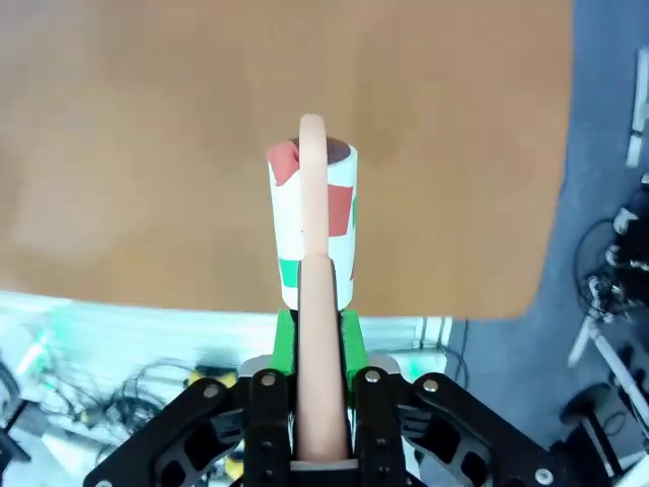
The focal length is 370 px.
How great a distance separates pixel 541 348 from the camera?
1.071 m

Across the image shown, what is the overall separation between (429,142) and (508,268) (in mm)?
181

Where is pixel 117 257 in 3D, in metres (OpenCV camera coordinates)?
(-0.275, 0.009, 0.435)

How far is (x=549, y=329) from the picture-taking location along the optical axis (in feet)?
3.402

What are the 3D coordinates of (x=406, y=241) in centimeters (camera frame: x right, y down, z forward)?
(9.0, -0.9, 40.0)

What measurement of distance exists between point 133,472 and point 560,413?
1657mm

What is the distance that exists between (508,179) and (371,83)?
0.178m

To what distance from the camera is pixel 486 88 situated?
32.4cm

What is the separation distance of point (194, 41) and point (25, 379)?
761mm

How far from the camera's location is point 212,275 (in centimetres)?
43.4

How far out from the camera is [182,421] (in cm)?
9.0

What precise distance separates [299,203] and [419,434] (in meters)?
0.115

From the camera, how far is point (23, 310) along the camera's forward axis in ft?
1.982

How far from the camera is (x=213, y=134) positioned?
36.3 centimetres

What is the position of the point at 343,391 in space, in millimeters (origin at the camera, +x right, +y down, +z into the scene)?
(6, 44, 109)

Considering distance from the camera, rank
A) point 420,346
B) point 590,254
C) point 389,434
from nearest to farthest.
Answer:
point 389,434 → point 420,346 → point 590,254

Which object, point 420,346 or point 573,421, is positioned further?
point 573,421

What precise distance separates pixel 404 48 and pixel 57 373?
0.896 m

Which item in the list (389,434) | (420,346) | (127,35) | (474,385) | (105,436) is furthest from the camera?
(474,385)

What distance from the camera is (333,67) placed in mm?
329

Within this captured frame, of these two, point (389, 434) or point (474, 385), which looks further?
point (474, 385)

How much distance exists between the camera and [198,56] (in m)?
0.329
